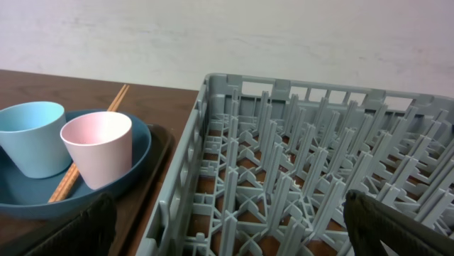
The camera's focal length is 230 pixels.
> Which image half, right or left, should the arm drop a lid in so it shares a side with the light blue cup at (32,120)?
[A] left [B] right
[A] left
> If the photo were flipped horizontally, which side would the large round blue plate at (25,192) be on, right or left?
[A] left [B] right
[B] right
